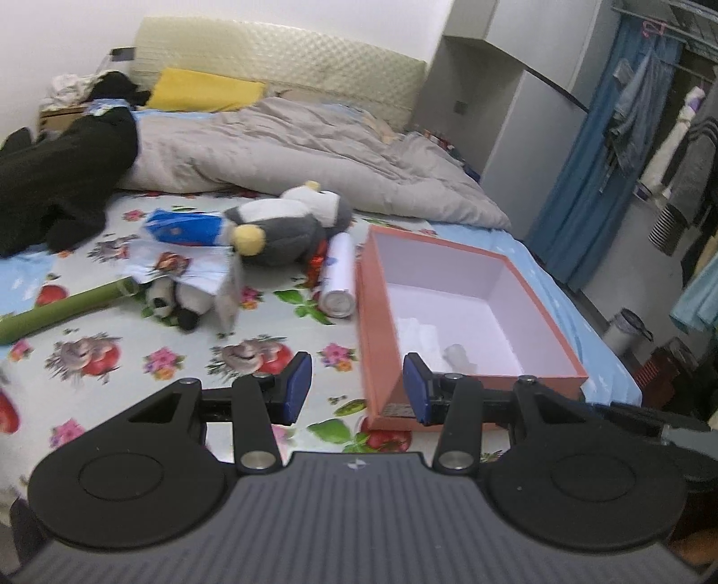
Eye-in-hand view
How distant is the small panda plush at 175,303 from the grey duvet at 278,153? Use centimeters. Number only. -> 52.9
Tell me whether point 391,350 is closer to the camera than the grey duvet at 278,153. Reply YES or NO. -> YES
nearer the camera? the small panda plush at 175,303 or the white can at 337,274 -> small panda plush
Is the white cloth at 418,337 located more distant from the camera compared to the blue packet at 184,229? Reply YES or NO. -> YES
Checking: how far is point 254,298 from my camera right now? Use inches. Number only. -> 21.3
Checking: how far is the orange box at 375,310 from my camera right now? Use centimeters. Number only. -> 46.6
